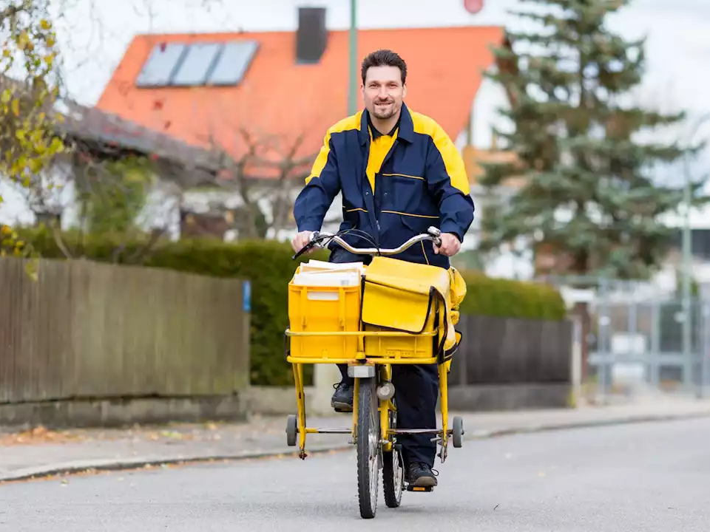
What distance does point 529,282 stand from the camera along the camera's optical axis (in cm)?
3256

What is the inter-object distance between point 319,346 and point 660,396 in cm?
2996

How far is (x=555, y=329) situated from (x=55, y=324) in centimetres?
1680

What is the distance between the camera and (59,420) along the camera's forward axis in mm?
16655

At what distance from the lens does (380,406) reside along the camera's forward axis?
28.0ft

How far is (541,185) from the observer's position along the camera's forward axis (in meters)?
41.0

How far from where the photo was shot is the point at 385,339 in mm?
8211

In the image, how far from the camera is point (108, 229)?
27530 millimetres

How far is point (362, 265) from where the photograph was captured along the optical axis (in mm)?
8164

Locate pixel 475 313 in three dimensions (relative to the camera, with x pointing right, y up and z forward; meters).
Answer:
(1.96, -0.77, 28.49)

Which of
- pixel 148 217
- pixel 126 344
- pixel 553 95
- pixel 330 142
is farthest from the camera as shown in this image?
pixel 553 95

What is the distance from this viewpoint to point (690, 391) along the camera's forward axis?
38128 millimetres

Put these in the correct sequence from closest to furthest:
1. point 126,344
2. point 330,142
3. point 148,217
point 330,142, point 126,344, point 148,217

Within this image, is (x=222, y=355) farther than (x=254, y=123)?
No

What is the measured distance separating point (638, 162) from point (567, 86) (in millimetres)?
2484

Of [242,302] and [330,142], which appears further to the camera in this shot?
[242,302]

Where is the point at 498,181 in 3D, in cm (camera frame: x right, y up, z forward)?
(347, 205, 4266)

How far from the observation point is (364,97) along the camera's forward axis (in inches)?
337

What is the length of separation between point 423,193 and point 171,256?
14.2 m

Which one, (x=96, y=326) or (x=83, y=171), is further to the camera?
(x=83, y=171)

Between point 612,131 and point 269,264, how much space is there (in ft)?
68.8

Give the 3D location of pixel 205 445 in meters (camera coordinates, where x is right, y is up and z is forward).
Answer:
(-1.38, -1.66, 16.20)

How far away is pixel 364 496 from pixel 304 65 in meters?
36.5
